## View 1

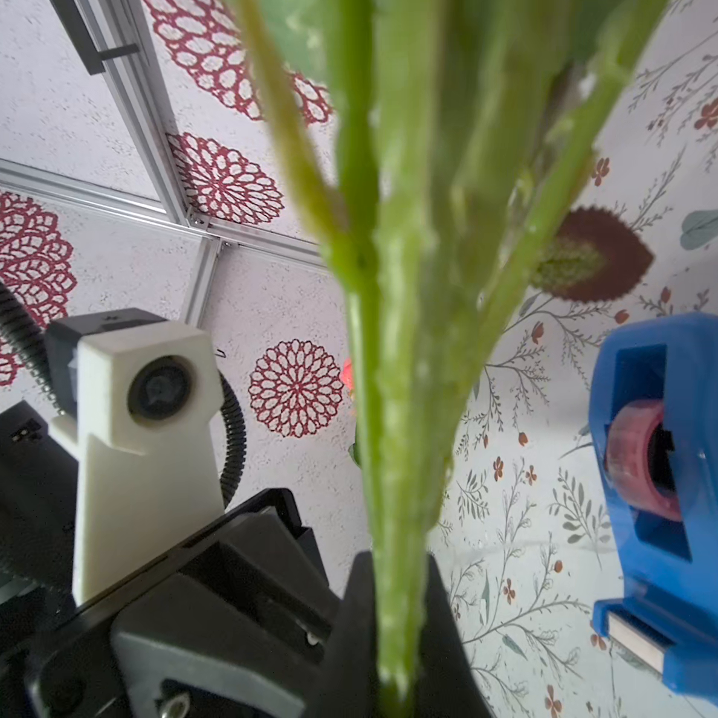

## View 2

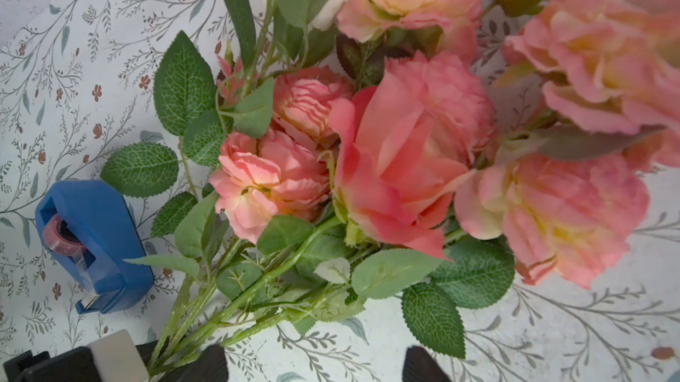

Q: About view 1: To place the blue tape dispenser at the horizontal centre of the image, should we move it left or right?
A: Left
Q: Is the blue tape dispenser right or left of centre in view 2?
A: Left
